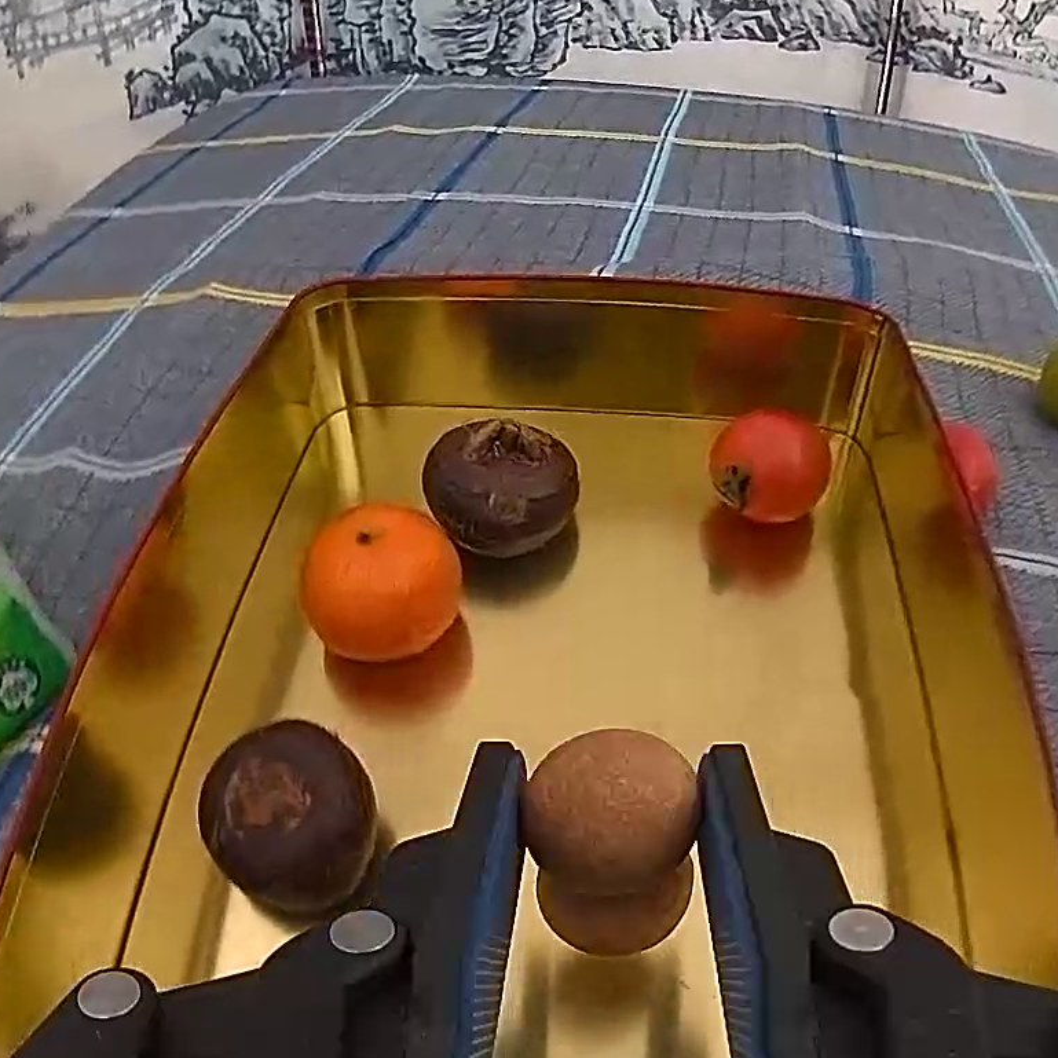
Scanning the photo bottom row first and moving up, which gets encountered later, the tan round fruit at (611, 813) or the tangerine at (380, 578)?

the tangerine

After rotating the image 180 degrees, would the tan round fruit at (611, 813) be shown higher than the tangerine at (380, 578)?

yes

Suppose this photo were printed on window glass so it reads correctly from indoors. Seen from outdoors, is the red fruit at (768, 467) to the right or left of the tangerine at (380, 578)?

left

